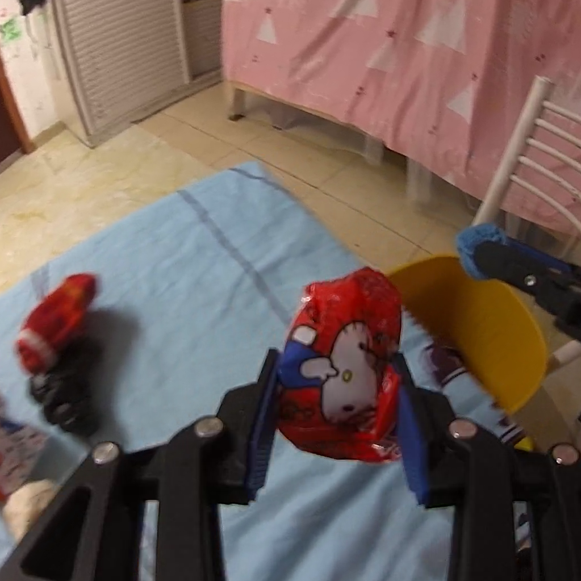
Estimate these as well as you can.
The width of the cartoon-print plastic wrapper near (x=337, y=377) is 3.6 cm.
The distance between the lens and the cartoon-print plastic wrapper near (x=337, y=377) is 10.5 cm.
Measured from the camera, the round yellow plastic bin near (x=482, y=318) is 47.1 cm away.
